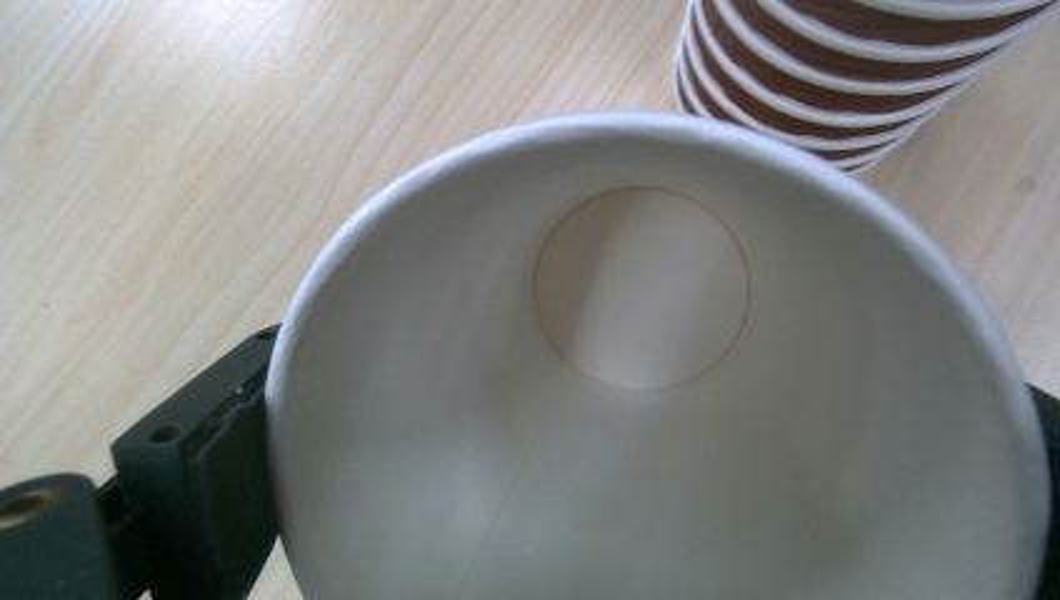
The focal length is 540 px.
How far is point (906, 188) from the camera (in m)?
0.191
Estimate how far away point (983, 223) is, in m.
0.185
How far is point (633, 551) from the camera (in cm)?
10.5
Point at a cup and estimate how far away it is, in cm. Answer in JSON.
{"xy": [648, 376], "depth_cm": 15.0}
